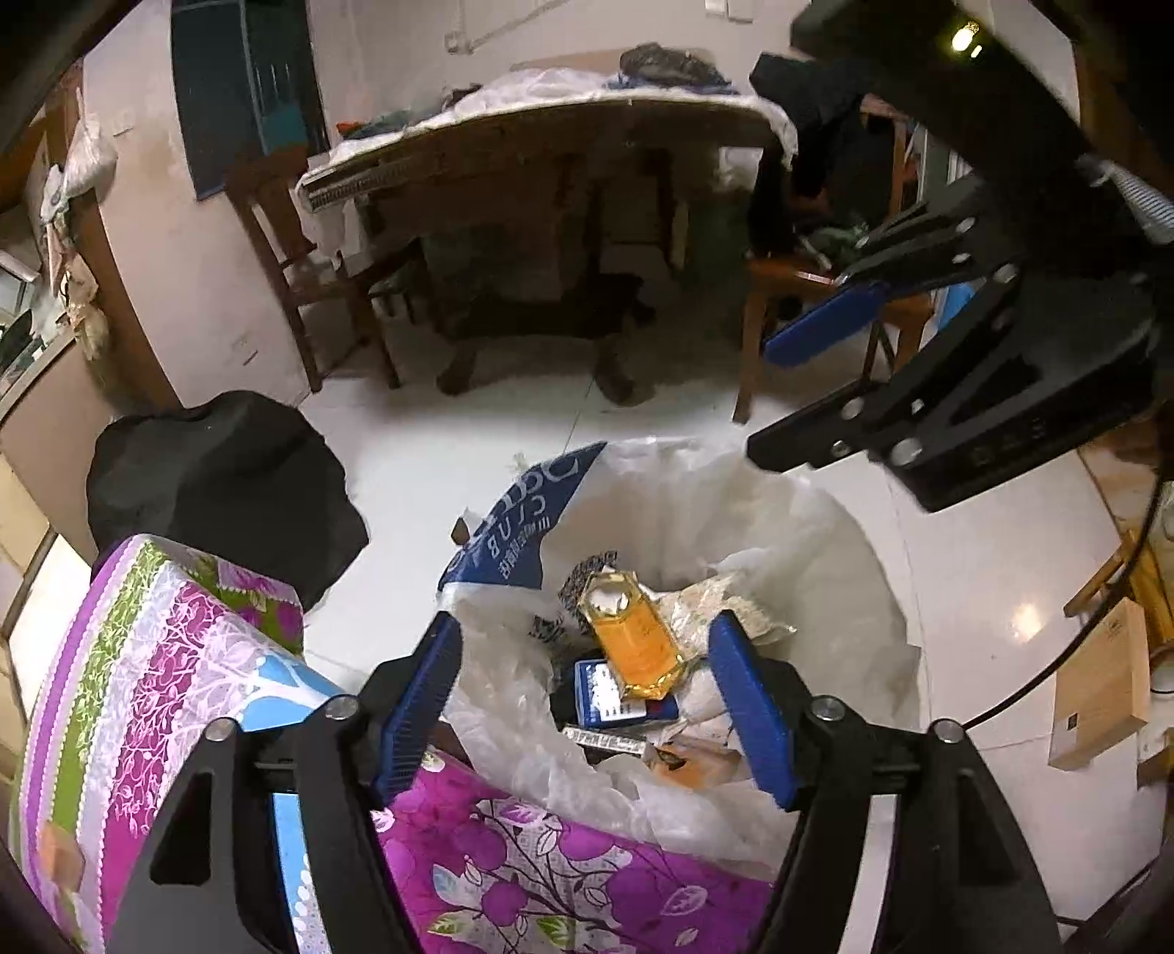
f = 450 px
The orange packet has a width of 4.5 centimetres.
Checking the wooden dining table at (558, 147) against the blue box, the farther from the camera turns out to be the wooden dining table.
A straight line from the blue box at (610, 690) to the orange packet at (635, 646) would be 4.1 centimetres long.
Looking through the camera, the orange packet is about 28.0 centimetres away.
